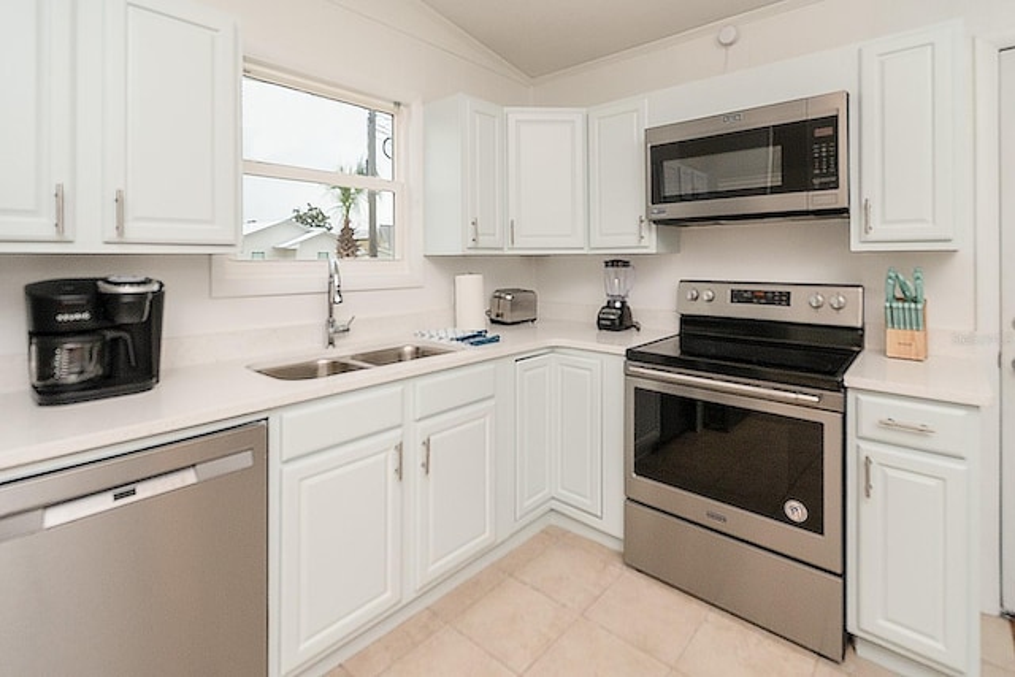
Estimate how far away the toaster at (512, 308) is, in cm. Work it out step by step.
Endpoints: (486, 311), (537, 310)
Real size ≈ 28.4 cm
Apparent size = sqrt((537 - 486)^2 + (311 - 310)^2) = 51 px
Focal length ≈ 530 px
Depth = focal length * real size / apparent size = 530 * 28.4 / 51 = 295.1 cm
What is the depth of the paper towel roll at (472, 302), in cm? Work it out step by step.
Endpoints: (468, 273), (471, 330)
Real size ≈ 29.5 cm
Apparent size = sqrt((471 - 468)^2 + (330 - 273)^2) = 57 px
Depth = focal length * real size / apparent size = 530 * 29.5 / 57 = 274.3 cm
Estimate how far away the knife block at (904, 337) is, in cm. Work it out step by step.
Endpoints: (906, 302), (906, 361)
Real size ≈ 21.4 cm
Apparent size = 361 - 302 = 59 px
Depth = focal length * real size / apparent size = 530 * 21.4 / 59 = 192.2 cm
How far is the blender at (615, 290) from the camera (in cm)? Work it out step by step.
Endpoints: (618, 258), (618, 331)
Real size ≈ 39.4 cm
Apparent size = 331 - 258 = 73 px
Depth = focal length * real size / apparent size = 530 * 39.4 / 73 = 286.1 cm
